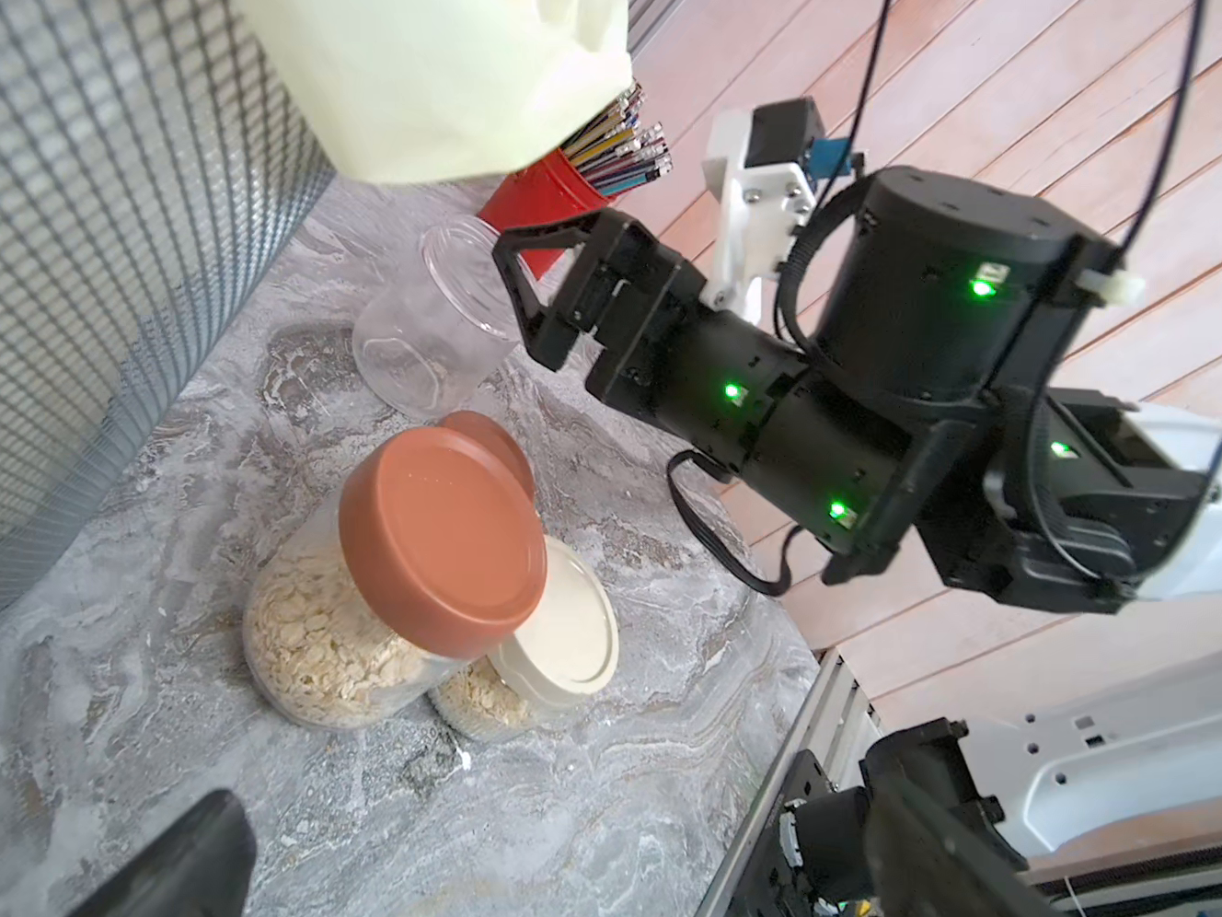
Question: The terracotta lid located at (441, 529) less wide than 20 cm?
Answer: yes

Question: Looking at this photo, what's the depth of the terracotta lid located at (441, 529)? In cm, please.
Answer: Depth: 21.8 cm.

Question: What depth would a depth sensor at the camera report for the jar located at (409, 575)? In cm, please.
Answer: About 19.9 cm from the camera.

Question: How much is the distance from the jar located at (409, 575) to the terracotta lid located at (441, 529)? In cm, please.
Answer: My estimate is 2.4 cm.

